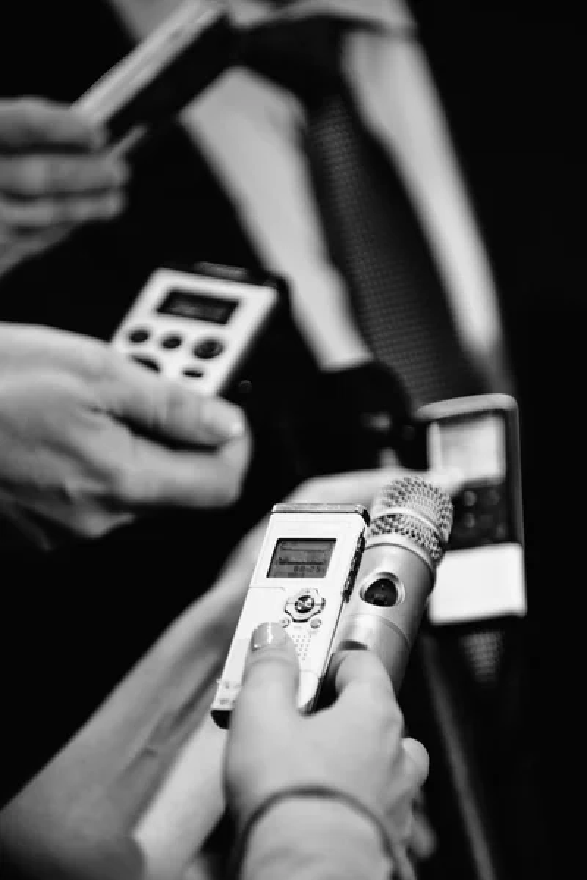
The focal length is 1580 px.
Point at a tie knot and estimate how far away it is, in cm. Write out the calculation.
Location: (298, 55)
Opposite edges: (241, 46), (339, 62)
Span in the image = √((339 − 241)² + (62 − 46)²) = 99 px
Physical span ≈ 6.7 cm
Distance = focal length × physical span / span in the image = 1580 × 6.7 / 99 = 106.9 cm
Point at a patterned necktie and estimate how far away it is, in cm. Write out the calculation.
Location: (366, 216)
Opposite edges: (286, 25), (442, 398)
Span in the image = √((442 − 286)² + (398 − 25)²) = 404 px
Physical span ≈ 26.9 cm
Distance = focal length × physical span / span in the image = 1580 × 26.9 / 404 = 105.2 cm
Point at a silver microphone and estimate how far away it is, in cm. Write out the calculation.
Location: (396, 572)
Opposite edges: (332, 673), (423, 480)
Span in the image = √((423 − 332)² + (673 − 480)²) = 213 px
Physical span ≈ 9.0 cm
Distance = focal length × physical span / span in the image = 1580 × 9.0 / 213 = 66.8 cm
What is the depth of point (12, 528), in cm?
87.8
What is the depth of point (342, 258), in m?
1.055
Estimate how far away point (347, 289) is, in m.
1.048
